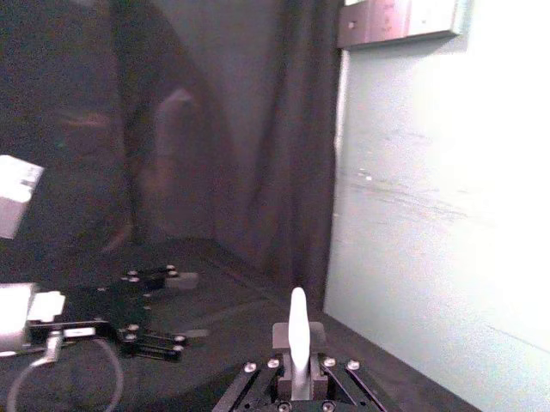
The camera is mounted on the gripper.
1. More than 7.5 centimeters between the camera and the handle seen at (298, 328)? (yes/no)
yes
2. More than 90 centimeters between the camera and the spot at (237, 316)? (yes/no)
no
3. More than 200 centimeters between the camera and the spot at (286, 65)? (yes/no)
no
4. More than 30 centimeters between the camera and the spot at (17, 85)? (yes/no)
yes
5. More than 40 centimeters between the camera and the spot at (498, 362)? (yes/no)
yes
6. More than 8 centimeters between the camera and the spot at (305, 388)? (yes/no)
yes
